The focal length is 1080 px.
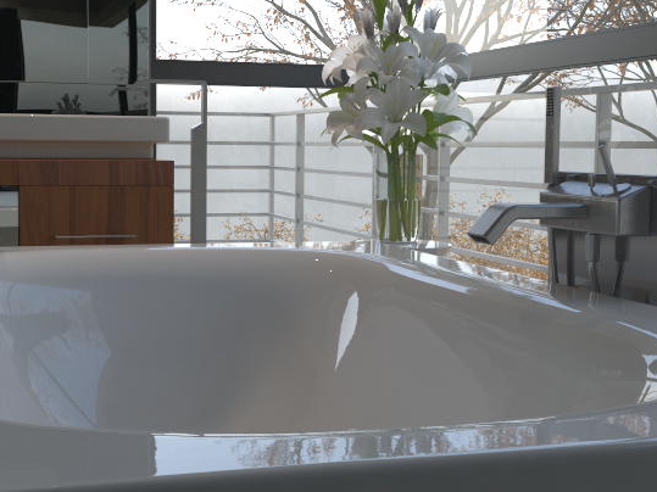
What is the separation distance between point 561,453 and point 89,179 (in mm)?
2789

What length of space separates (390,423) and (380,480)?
1.28 metres

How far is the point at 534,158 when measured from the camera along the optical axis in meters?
5.16

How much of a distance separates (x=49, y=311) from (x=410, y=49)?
4.04 ft

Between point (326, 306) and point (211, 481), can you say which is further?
point (326, 306)

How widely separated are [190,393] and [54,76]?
179cm

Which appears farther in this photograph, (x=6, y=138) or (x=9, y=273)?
(x=6, y=138)

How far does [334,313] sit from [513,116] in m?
3.09

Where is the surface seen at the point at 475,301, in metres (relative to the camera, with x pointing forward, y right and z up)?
(2.03, 0.27, -0.10)

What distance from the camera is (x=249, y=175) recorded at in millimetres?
6734

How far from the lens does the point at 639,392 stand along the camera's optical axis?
4.87 ft

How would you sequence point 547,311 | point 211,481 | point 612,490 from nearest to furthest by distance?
point 211,481 → point 612,490 → point 547,311

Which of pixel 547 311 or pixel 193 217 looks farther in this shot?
pixel 193 217

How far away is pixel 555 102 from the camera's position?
2119mm

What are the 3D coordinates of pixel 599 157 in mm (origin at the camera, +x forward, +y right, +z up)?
(6446, 1590, 521)

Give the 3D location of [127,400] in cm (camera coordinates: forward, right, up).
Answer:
(249, -47, -36)

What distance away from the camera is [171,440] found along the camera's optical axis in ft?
3.06

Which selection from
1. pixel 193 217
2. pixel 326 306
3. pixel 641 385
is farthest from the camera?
pixel 193 217

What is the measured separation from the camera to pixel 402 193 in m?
3.10

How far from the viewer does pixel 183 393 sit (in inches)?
99.7

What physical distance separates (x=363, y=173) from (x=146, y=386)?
732cm

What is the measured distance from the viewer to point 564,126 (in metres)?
4.90

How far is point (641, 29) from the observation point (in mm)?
2801
